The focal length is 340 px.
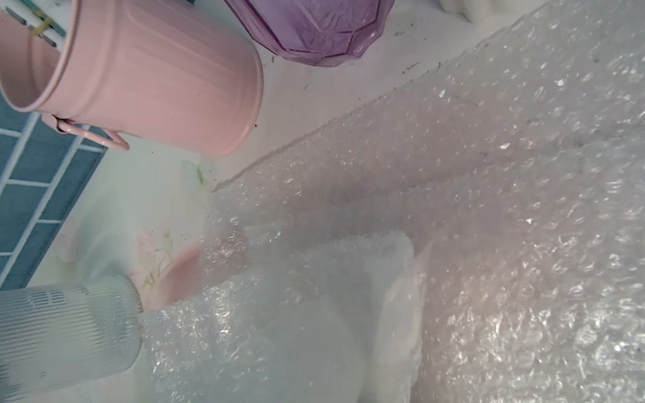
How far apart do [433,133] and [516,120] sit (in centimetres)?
4.2

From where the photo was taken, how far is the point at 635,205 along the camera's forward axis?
125 millimetres

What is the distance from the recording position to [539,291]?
144mm

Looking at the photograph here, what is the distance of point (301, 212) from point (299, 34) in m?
0.101

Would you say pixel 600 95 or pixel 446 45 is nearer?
pixel 600 95

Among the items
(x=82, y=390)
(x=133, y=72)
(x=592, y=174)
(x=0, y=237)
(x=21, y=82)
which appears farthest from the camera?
(x=0, y=237)

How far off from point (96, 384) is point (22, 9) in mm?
323

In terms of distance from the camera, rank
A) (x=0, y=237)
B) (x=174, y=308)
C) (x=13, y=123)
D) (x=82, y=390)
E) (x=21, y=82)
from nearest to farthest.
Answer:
1. (x=21, y=82)
2. (x=174, y=308)
3. (x=13, y=123)
4. (x=82, y=390)
5. (x=0, y=237)

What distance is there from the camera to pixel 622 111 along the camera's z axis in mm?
130

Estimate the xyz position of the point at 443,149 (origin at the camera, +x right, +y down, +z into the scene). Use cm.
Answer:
(6.6, -2.6, 17.6)

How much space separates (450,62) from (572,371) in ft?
0.500

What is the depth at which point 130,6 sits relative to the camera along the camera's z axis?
7.59 inches

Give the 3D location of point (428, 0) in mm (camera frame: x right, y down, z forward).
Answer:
(60, -104, 185)

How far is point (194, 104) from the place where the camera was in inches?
8.94

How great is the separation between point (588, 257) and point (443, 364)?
3.37 inches

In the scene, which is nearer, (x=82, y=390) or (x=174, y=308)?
(x=174, y=308)

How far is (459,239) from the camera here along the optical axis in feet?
0.547

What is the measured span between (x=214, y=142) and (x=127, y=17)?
0.277ft

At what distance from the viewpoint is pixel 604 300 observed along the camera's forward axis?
0.425 ft

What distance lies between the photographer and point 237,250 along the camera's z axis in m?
0.263

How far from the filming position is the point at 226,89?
23.6 centimetres

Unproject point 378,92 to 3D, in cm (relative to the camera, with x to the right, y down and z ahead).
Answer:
(3.4, -6.0, 20.1)
